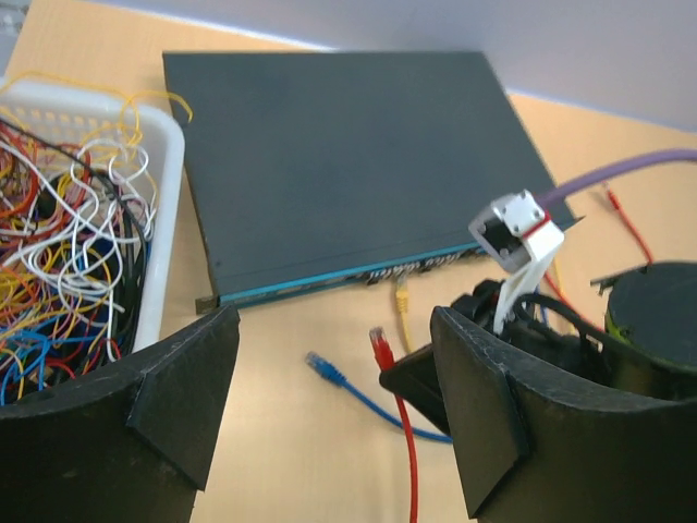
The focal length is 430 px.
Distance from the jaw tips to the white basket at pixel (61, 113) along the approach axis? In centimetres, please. It's 22.1 cm.
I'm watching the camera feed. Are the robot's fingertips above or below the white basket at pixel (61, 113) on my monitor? The robot's fingertips appear below the white basket at pixel (61, 113) in the photo.
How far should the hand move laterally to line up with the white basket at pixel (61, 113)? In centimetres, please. Maybe 22.1 cm to the left.
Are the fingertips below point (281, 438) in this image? No.
